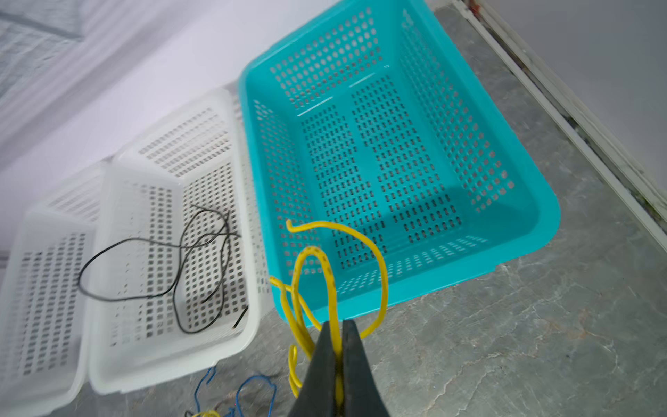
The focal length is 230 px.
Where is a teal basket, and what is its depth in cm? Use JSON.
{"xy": [541, 231], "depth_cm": 18.0}
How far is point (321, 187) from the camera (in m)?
0.371
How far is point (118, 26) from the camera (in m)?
0.314
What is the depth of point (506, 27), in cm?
37.4
